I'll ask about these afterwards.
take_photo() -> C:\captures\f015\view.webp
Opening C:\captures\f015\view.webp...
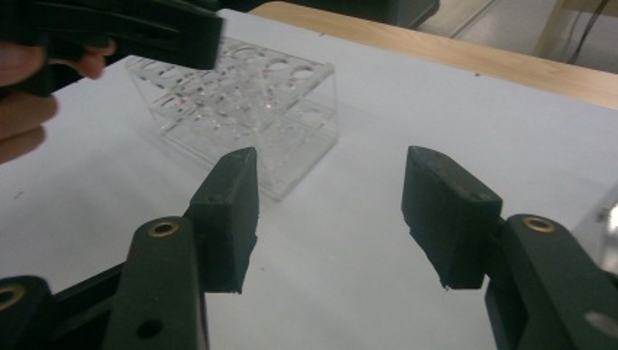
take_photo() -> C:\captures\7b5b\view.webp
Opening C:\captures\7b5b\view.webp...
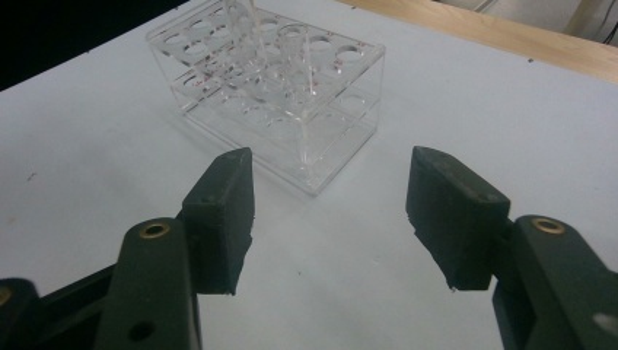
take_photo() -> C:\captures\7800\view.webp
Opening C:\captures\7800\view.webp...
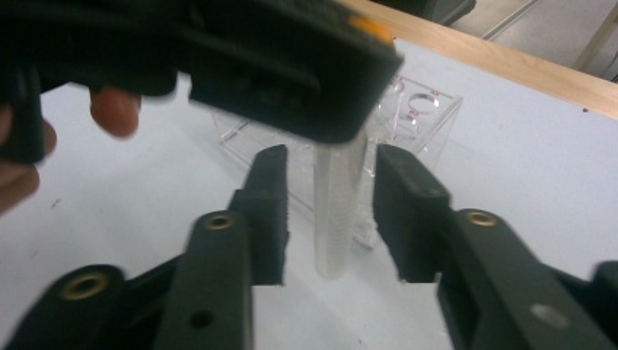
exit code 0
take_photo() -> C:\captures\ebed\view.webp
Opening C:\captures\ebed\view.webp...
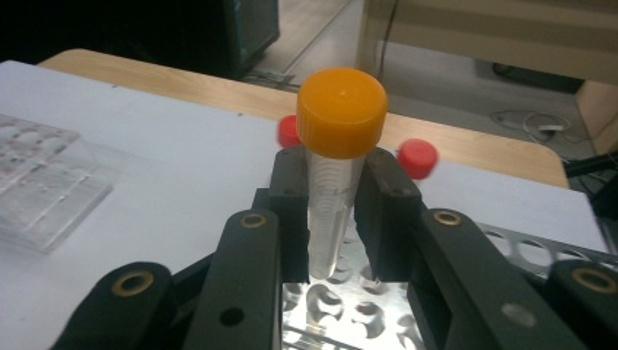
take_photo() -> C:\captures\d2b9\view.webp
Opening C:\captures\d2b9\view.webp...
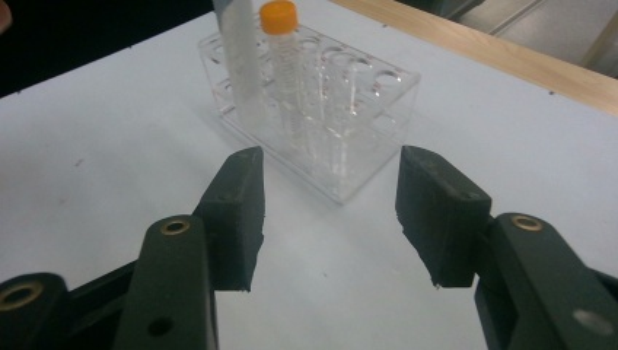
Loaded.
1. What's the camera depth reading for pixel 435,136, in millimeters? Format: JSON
{"value_mm": 277}
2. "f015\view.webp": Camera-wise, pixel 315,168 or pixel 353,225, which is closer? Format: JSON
{"value": "pixel 353,225"}
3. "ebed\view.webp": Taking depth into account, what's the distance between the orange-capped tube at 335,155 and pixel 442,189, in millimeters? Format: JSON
{"value_mm": 294}
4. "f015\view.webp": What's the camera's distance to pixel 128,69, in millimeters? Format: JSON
{"value_mm": 256}
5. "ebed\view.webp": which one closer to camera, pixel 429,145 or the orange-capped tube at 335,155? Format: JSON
{"value": "orange-capped tube at 335,155"}
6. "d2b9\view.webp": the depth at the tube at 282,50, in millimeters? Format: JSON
{"value_mm": 186}
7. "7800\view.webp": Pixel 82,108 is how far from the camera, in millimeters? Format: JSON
{"value_mm": 302}
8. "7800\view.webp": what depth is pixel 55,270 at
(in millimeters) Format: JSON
{"value_mm": 199}
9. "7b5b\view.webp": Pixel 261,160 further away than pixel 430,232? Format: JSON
{"value": true}
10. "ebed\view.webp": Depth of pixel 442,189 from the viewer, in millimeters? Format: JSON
{"value_mm": 332}
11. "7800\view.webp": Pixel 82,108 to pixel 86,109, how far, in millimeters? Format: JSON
{"value_mm": 6}
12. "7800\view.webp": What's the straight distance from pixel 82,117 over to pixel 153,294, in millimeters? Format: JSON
{"value_mm": 301}
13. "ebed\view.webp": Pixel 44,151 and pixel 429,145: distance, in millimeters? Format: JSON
{"value_mm": 288}
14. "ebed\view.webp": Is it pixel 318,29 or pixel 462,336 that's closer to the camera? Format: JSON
{"value": "pixel 462,336"}
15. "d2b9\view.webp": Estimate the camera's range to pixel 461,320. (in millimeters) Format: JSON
{"value_mm": 185}
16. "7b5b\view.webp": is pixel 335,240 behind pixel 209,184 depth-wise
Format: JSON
{"value": true}
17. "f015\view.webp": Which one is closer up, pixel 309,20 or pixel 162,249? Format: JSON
{"value": "pixel 162,249"}
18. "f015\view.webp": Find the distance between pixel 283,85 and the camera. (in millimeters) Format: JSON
{"value_mm": 218}
